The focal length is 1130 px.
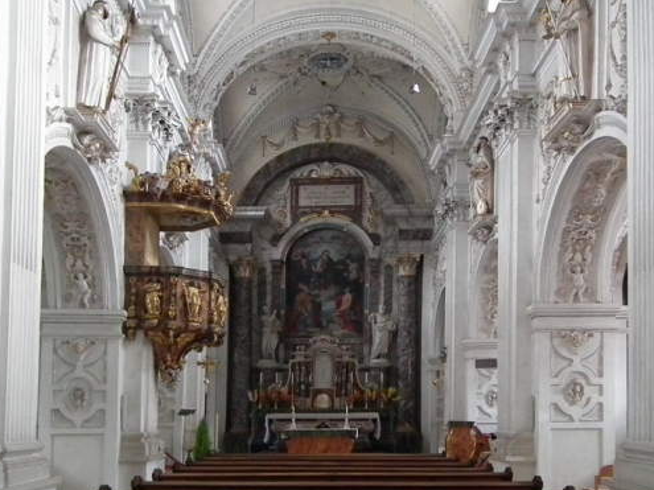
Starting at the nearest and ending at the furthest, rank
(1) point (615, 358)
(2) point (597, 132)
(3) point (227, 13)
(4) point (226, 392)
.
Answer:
1. (2) point (597, 132)
2. (1) point (615, 358)
3. (3) point (227, 13)
4. (4) point (226, 392)

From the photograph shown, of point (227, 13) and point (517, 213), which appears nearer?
point (517, 213)

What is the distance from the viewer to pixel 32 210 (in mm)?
8619

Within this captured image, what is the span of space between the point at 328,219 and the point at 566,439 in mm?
14632

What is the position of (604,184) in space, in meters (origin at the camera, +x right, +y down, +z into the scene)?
(2.97, -0.65, 12.06)

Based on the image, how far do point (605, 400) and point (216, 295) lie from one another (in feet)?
15.9

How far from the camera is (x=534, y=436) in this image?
1325cm

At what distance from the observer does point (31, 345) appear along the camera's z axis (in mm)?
8565

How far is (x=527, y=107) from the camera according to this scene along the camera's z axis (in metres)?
13.9

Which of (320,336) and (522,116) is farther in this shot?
(320,336)

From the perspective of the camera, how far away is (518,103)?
13895 millimetres

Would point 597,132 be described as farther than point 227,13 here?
No

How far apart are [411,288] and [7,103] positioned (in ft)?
60.7

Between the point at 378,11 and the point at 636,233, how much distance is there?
465 inches

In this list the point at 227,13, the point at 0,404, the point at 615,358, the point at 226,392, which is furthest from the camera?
the point at 226,392

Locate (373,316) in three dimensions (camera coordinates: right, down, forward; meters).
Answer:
(1.08, 1.67, 26.35)

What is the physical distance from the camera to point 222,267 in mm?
26645

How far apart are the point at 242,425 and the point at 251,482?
15.7 meters

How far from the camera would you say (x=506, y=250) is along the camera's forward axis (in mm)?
14296

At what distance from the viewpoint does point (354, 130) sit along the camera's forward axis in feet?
86.3

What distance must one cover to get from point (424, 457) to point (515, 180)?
13.0 feet

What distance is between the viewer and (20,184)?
831 cm

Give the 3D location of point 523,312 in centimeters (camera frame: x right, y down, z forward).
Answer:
(234, 80, 1341)
